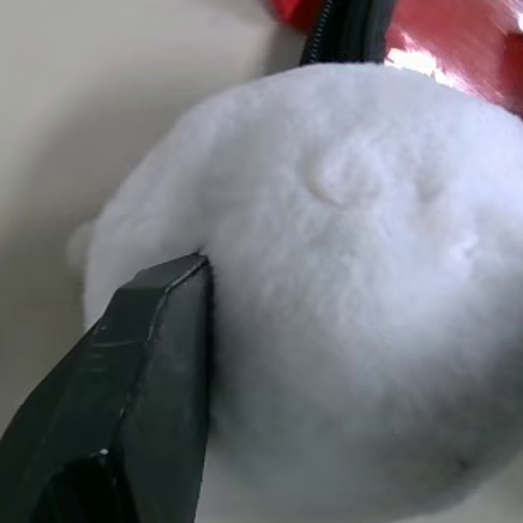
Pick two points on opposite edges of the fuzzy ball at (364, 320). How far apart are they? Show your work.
True span ≈ 6.8 cm
Endpoints: (293, 69), (420, 514)
Apparent span = √((420 - 293)² + (514 - 69)²) = 463 px
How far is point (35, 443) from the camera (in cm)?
6.2
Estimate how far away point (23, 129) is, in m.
0.14
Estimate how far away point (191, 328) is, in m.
0.08
